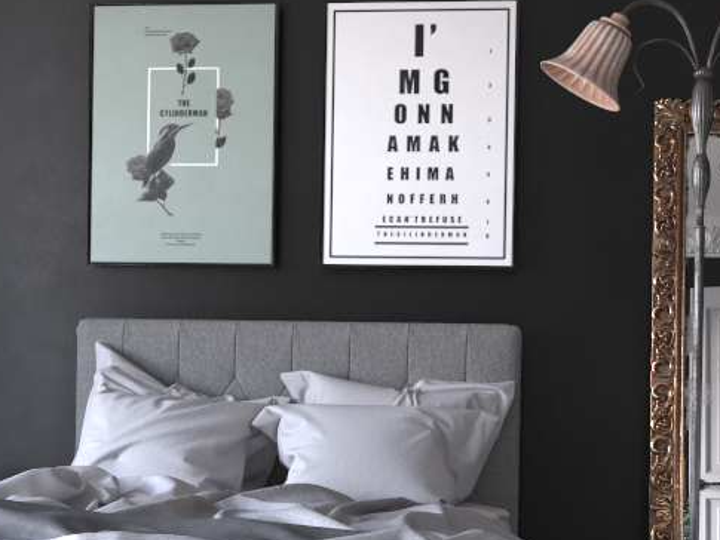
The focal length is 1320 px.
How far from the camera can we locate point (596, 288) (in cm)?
520

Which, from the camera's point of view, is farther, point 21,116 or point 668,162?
point 21,116

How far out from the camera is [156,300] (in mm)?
5466

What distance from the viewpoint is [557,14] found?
5.29 m

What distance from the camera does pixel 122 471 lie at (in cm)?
463

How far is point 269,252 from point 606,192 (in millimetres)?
1370

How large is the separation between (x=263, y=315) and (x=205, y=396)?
467 millimetres

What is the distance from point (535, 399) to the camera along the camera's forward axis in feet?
17.1

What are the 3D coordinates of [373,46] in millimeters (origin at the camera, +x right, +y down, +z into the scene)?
(56, -890, 5344)

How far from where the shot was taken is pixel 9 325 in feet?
18.2

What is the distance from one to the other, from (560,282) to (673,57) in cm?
99

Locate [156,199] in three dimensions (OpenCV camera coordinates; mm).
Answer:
(-829, -285, 5442)

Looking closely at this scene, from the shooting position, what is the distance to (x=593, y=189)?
17.1 ft

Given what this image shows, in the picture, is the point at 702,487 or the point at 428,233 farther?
the point at 428,233

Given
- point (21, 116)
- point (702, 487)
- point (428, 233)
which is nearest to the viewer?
point (702, 487)

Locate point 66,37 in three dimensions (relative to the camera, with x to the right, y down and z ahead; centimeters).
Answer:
(-122, -96, 559)

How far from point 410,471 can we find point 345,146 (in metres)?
1.47

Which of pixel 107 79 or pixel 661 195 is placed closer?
pixel 661 195

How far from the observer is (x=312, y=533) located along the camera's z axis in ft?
10.7

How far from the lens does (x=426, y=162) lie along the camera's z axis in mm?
5281

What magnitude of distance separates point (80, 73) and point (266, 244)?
107cm

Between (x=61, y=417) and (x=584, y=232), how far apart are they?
228 cm

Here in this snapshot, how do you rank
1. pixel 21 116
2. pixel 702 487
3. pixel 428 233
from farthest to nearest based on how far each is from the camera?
pixel 21 116 > pixel 428 233 > pixel 702 487
